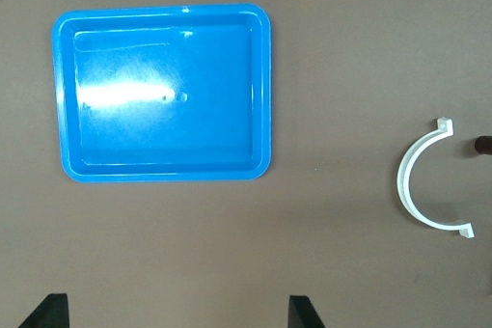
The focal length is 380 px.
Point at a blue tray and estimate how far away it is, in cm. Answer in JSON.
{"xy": [163, 88], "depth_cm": 60.0}
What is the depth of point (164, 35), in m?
0.588
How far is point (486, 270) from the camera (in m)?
0.628
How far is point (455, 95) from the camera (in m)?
0.586
